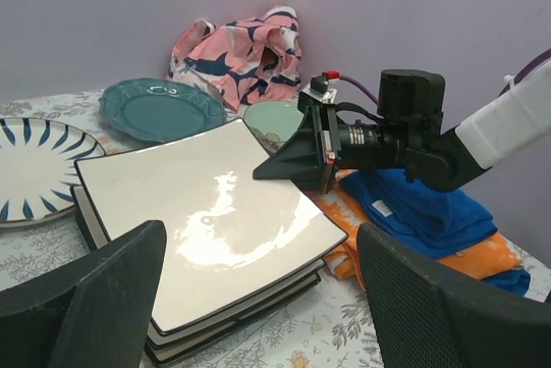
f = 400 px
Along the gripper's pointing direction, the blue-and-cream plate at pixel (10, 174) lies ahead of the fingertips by 22.5 cm.
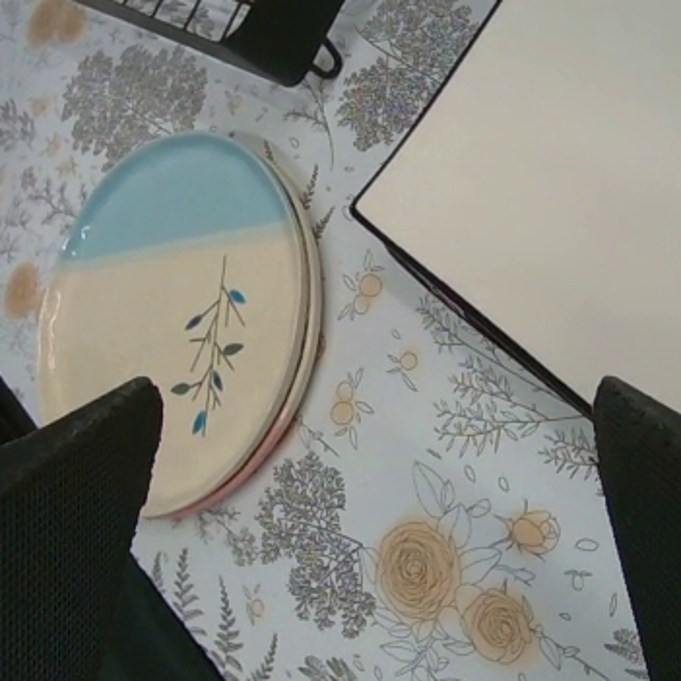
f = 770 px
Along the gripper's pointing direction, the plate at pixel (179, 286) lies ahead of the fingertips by 18.5 cm.
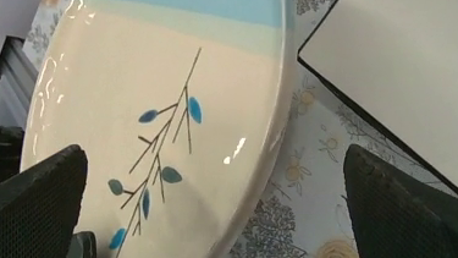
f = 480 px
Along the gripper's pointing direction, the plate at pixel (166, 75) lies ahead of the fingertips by 5.5 cm.
